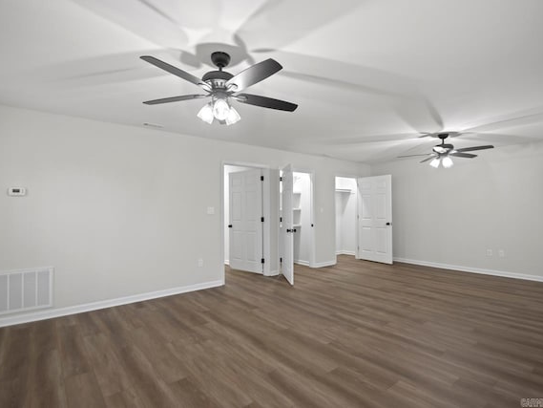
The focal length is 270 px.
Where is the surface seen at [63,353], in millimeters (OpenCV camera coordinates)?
(-1978, 1414, 2524)

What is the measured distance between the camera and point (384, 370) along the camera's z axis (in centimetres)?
228

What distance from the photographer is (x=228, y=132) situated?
14.5ft

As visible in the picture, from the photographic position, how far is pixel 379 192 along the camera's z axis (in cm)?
691

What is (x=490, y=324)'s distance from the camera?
3223 mm

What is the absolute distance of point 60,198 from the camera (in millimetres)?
3477

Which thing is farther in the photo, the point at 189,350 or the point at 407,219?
the point at 407,219

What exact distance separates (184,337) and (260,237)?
292 cm

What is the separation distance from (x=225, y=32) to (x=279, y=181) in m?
3.88

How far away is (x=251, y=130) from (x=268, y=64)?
2.66m

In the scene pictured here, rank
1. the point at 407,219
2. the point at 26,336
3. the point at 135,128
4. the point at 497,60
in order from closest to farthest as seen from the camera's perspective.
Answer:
the point at 497,60 → the point at 26,336 → the point at 135,128 → the point at 407,219

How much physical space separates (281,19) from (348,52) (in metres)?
0.68

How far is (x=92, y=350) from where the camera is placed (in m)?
2.57

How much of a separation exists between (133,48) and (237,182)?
397 centimetres

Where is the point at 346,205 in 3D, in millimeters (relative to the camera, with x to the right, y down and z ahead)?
(2268, 56, 8293)

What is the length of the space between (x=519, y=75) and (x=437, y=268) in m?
4.80

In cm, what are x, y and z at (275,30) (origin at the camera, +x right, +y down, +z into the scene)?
(2, -122, 192)

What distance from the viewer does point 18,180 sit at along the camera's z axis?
10.6 feet

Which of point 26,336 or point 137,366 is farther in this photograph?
point 26,336

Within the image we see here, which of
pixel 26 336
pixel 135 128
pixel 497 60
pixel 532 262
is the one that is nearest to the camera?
pixel 497 60

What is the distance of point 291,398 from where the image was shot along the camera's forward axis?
75.5 inches

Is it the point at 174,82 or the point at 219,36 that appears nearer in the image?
the point at 219,36

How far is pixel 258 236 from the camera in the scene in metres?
5.57
